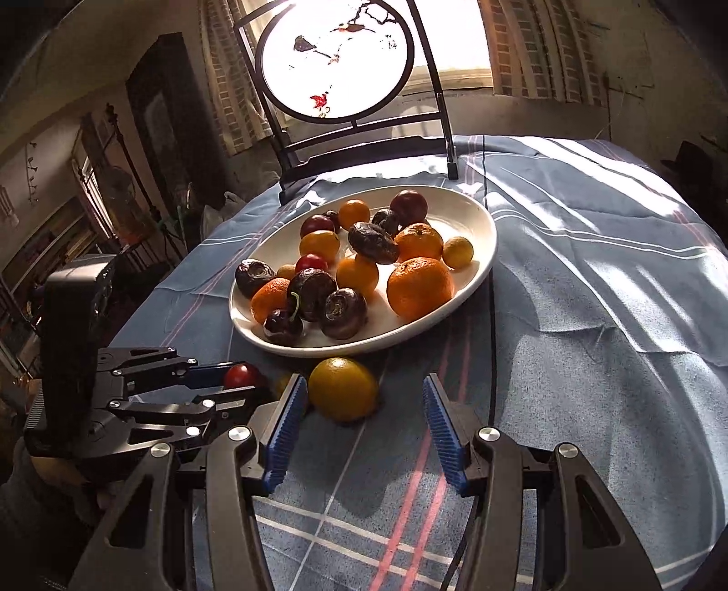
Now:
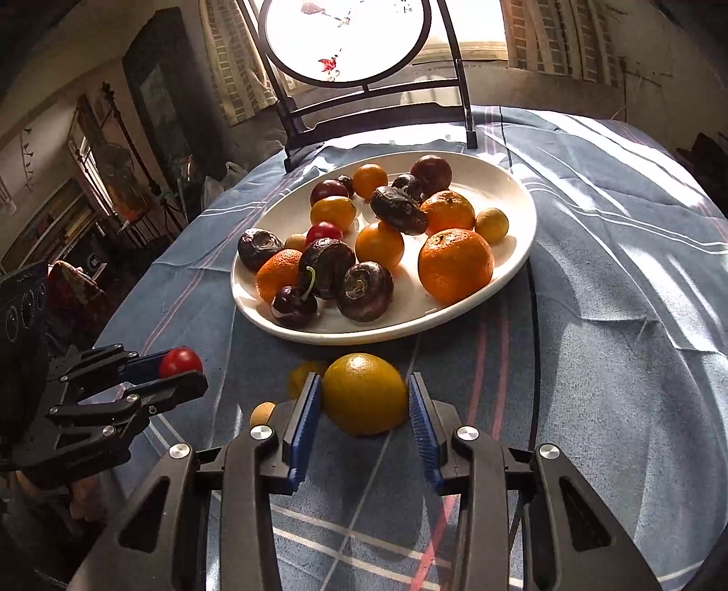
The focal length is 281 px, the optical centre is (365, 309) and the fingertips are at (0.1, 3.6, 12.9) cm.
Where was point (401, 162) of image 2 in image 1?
[382, 196]
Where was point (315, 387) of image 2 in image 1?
[297, 388]
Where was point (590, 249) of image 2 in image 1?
[551, 267]
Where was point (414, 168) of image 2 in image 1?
[393, 203]
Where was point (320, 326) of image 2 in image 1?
[305, 344]
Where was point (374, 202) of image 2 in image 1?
[350, 236]
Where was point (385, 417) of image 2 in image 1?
[359, 412]
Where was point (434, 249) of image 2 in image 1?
[398, 276]
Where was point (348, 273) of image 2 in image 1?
[328, 298]
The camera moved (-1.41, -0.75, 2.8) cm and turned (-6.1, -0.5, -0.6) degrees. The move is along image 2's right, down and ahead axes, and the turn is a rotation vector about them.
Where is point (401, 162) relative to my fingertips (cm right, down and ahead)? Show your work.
In image 1: (382, 196)
Lens distortion: too large to triangulate
Estimated depth ≈ 28.7 cm
Right of the camera ≈ 4.1 cm
Down from the camera ≈ -16.8 cm
From the fingertips = (right, down, depth) - fingertips = (4.1, -16.8, 28.7) - (0.1, 3.6, 12.9) = (4.0, -20.4, 15.8) cm
Would closing now pinch that exact spot? no
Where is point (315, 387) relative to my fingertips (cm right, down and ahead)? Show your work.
In image 1: (297, 388)
Lens distortion: small
Without the rotation = (297, 388) rotated by (6.1, 0.5, 0.6) degrees = (301, 356)
Parallax in y = 356 - 387 = -31 px
Pixels from centre = 356 - 309 = 47 px
Depth = (focal length · move down - pixels from centre · move ahead) / parallax = (281 · (-0.75) - 47 · 2.8) / (-31) = (-210.75 - 131.6) / (-31) = -342.35 / (-31) = 11.0 cm
Right of the camera = (x - centre x) · depth / focal length = (315 - 365) · 11.0 / 281 = -2.0 cm
Down from the camera = (y - centre y) · depth / focal length = (387 - 309) · 11.0 / 281 = 3.1 cm
From the fingertips = (right, down, depth) - fingertips = (-2.0, 3.1, 11.0) - (0.1, 3.6, 12.9) = (-2.1, -0.5, -1.9) cm
Would closing now pinch that exact spot? maybe
